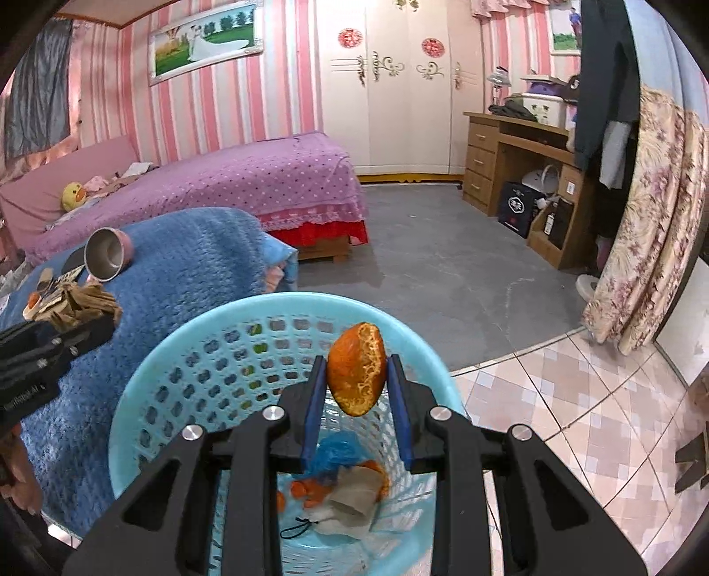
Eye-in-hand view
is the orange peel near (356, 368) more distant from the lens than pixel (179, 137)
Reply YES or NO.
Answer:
NO
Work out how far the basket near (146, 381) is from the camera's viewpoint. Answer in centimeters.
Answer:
around 17cm
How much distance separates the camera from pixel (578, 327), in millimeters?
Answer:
around 826mm
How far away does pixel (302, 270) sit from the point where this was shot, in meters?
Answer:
around 1.23m
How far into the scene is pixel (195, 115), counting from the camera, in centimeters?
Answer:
around 210cm
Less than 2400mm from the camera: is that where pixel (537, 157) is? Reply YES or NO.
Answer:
YES
